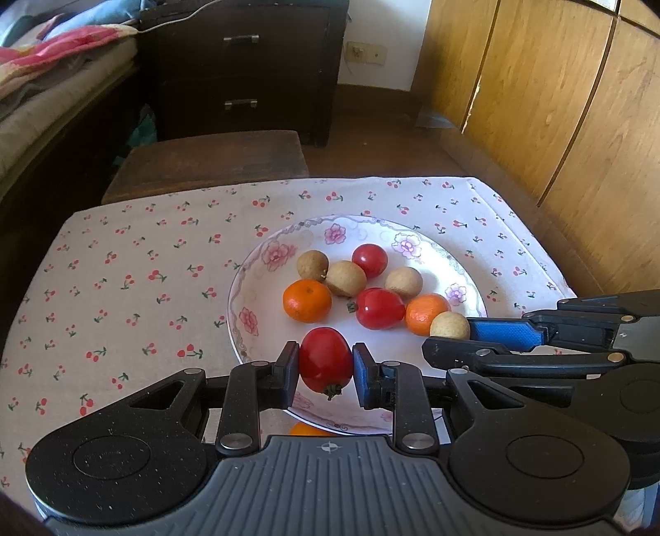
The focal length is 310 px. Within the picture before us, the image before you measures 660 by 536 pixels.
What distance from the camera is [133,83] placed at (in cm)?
53.4

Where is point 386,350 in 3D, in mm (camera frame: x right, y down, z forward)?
(40, 50, 211)

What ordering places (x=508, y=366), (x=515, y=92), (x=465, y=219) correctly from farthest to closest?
(x=515, y=92) → (x=465, y=219) → (x=508, y=366)

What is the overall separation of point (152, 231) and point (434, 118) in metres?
1.130

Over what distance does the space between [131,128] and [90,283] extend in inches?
22.37

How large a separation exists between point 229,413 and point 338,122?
1.176 meters

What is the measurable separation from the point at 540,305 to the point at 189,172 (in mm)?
429

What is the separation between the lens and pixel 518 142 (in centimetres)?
67.9

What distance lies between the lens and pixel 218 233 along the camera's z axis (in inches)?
11.24

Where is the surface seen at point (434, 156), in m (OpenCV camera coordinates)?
(0.379, -0.442, 1.001)

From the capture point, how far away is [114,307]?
21.1 cm

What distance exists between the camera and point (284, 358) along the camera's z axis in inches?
4.86

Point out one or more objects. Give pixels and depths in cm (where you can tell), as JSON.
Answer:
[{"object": "red tomato", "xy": [325, 360], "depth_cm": 14.0}, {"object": "flowered plate", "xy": [248, 326], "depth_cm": 19.4}, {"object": "tan longan", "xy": [450, 326], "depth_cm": 16.6}, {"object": "cherry-print tablecloth", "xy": [124, 268], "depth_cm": 24.0}, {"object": "orange fruit", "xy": [309, 430]}]

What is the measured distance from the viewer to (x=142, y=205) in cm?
30.0

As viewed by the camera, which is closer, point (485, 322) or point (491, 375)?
point (491, 375)

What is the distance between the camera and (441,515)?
1.47 inches

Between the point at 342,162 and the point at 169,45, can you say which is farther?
the point at 342,162

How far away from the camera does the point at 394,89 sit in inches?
45.26
